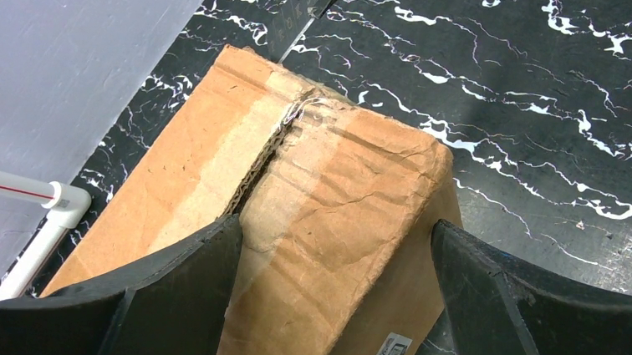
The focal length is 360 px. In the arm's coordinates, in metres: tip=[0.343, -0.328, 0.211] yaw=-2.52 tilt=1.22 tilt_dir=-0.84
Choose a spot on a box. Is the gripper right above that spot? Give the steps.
Box: pixel (270, 150)
Spot straight below the gripper: (335, 226)
Error right in the picture ≈ -0.023 m
Error up in the picture ≈ 0.030 m
Picture right, in the arm's axes = (cos(yaw), sin(yaw)) = (cos(-2.52), sin(-2.52)) = (-0.813, -0.582)
Picture up, in the arm's axes = (-sin(yaw), cos(yaw)) = (0.582, -0.813)
Move = error right × picture right + error up × picture up = -0.023 × (-0.813, -0.582) + 0.030 × (0.582, -0.813) = (0.036, -0.011) m
Target = tip + move = (0.343, -0.328) + (0.036, -0.011) = (0.379, -0.339) m
Distance to move = √(0.036² + (-0.011)²) = 0.038 m
Lined up (within 0.02 m)? 0.038 ≥ 0.02, so no
